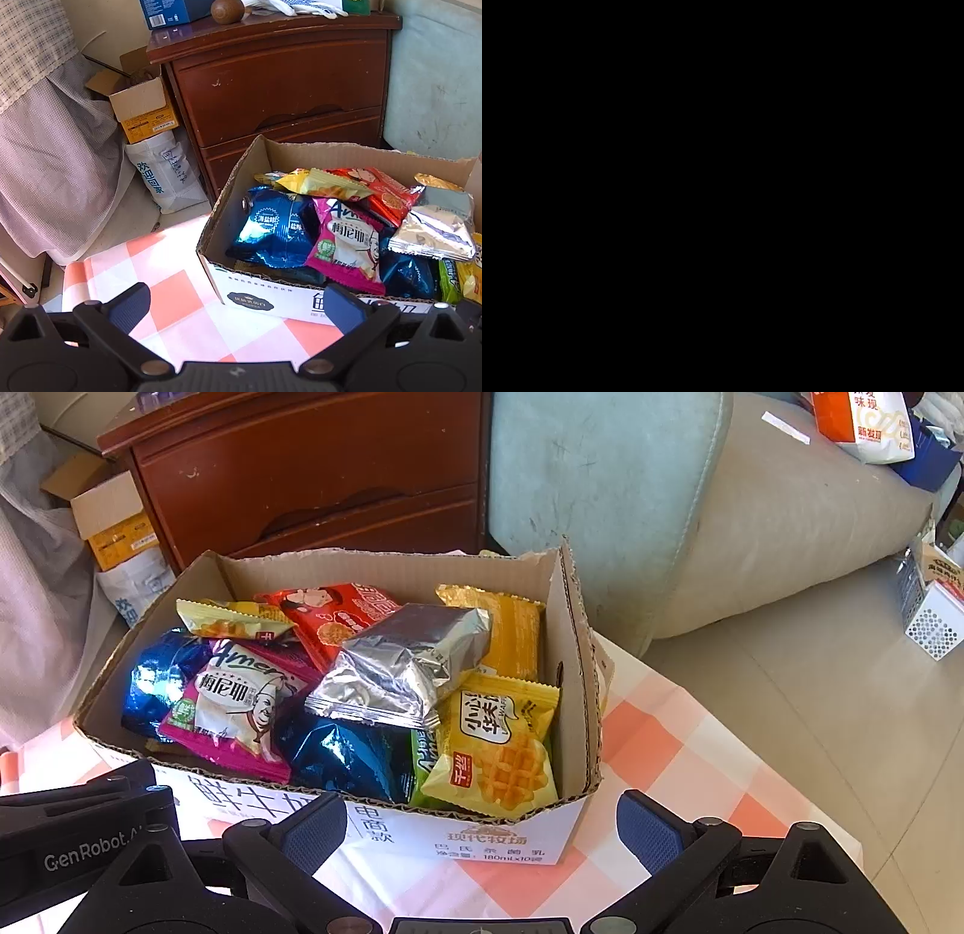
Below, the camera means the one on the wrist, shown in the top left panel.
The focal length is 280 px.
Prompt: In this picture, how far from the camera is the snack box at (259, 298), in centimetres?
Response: Depth: 21.6 cm.

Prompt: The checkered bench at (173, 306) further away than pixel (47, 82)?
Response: nope

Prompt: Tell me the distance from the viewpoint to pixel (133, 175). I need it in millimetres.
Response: I'd estimate 700 mm.

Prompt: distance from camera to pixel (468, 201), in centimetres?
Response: 18.3 cm or so.

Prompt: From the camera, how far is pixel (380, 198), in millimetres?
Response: About 226 mm.

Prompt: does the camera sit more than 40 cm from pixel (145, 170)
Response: yep

